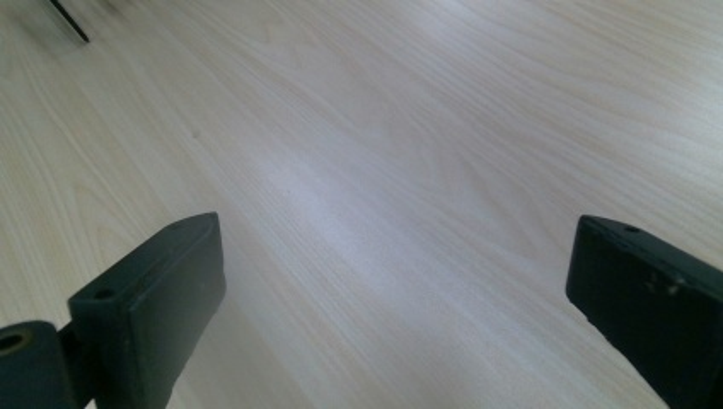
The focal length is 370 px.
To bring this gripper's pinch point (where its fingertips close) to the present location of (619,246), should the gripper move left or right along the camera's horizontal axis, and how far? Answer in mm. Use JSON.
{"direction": "right", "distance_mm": 44}

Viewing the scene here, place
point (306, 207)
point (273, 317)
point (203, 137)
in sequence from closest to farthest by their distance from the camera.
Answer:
point (273, 317) < point (306, 207) < point (203, 137)

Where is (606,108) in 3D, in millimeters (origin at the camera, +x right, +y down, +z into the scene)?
(153, -60, 230)

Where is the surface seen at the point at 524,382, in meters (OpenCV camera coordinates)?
(0.075, 0.082, 0.169)

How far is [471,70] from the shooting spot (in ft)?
0.831

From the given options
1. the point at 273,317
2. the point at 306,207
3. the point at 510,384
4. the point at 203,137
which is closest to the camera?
the point at 510,384

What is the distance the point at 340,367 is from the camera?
0.179 meters

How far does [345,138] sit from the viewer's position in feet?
0.778

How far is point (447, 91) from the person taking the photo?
9.73 inches

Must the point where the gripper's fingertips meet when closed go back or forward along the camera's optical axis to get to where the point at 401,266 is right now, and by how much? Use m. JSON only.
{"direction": "forward", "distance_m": 0.085}

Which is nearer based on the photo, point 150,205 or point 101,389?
point 101,389

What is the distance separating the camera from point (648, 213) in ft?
0.649

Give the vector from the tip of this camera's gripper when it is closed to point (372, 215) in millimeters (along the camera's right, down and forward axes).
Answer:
(-2, 0, 100)

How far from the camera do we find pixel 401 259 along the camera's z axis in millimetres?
199

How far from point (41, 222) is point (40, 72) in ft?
0.467

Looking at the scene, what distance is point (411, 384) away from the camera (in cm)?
17.3

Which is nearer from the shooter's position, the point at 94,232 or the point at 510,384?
the point at 510,384

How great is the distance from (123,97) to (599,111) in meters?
0.326

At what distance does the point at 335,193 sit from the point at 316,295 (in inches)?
2.39

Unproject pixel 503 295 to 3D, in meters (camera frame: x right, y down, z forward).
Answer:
(0.072, 0.046, 0.186)

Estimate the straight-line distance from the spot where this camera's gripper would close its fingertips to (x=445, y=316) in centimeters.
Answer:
9.4

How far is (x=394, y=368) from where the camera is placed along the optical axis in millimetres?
176

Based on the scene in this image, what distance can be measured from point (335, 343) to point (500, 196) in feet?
0.395

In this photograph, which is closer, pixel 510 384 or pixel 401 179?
pixel 510 384

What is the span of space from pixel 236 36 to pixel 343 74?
9.8cm

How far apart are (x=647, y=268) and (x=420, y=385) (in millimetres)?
128

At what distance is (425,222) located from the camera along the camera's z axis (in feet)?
0.679
